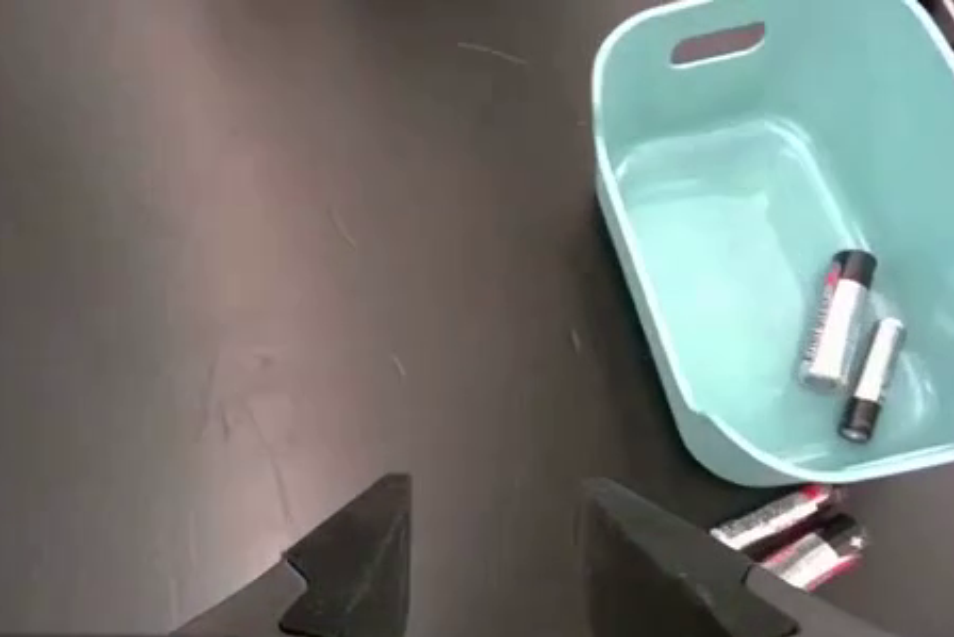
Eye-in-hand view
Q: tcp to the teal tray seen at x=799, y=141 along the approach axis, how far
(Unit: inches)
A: 7.3
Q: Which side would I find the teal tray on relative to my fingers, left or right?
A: right
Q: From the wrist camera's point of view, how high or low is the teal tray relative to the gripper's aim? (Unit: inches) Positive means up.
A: 2.2
